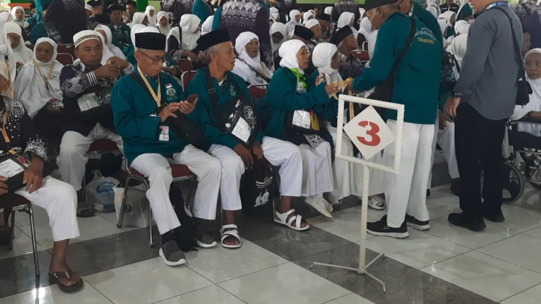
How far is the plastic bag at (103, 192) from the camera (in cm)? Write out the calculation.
Endpoints: (100, 171), (100, 212)
True span ~ 28.5 cm
Apparent span = 212 - 171 = 41 px
Focal length ~ 620 px
Distance from the camera = focal length * true span / apparent span = 620 * 28.5 / 41 = 431.0 cm
